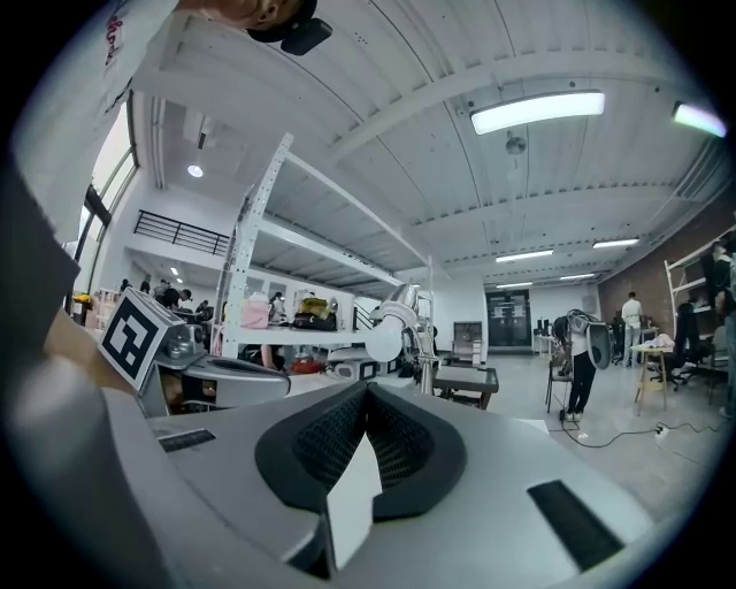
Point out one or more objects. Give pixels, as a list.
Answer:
- desk lamp (384, 335)

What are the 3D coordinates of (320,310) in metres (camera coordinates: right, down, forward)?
(-0.320, 0.111, 1.128)

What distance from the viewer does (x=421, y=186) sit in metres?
2.039

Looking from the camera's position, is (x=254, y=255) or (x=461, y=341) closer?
(x=254, y=255)

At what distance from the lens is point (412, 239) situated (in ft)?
10.270

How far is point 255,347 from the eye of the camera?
1.553 m

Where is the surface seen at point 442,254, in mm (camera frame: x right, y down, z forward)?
(1849, -964, 4077)

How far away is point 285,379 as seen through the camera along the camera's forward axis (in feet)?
0.515

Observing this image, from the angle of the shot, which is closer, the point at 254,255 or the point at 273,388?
the point at 273,388

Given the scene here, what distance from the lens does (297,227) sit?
1326 mm

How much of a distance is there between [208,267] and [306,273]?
238.54 inches

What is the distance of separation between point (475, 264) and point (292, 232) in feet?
14.811

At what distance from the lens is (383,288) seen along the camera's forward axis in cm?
155.9

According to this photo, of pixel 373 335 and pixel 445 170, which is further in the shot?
pixel 445 170

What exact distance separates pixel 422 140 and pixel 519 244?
10.770ft

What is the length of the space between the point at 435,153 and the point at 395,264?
4.456 ft

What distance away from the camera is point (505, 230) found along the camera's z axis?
268.4 centimetres

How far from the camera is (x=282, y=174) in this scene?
31.10 inches
